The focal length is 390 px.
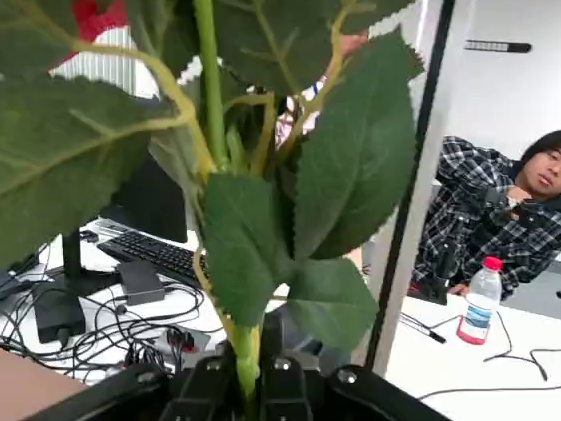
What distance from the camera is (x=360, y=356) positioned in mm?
419

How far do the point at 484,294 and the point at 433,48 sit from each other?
2.141 ft

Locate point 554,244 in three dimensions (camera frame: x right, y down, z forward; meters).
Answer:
(1.017, 0.126, 1.428)

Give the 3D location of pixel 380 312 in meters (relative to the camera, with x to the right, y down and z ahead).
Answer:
(0.102, 0.105, 0.397)

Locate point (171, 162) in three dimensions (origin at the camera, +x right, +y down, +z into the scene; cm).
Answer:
(-2.6, -1.1, 9.3)

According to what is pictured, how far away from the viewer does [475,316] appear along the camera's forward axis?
811mm

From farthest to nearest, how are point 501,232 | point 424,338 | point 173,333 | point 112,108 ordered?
1. point 501,232
2. point 424,338
3. point 173,333
4. point 112,108

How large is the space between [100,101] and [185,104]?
1.7cm

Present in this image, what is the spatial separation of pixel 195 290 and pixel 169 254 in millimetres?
194

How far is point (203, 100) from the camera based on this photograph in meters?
0.089

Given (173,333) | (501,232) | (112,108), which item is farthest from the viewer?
(501,232)

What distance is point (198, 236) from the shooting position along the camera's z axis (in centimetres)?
9.0

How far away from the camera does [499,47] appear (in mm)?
334

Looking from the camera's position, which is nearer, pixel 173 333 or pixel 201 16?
pixel 201 16

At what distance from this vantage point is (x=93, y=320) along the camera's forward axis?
0.820 metres

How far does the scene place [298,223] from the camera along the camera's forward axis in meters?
0.092

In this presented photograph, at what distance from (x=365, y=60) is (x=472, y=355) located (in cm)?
92.3

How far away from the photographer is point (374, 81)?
0.279ft

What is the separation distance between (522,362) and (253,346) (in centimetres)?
94.5

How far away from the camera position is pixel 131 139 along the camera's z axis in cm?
8.4

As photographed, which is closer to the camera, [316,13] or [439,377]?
[316,13]

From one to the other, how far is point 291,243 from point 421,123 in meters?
0.279

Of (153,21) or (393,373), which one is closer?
(153,21)
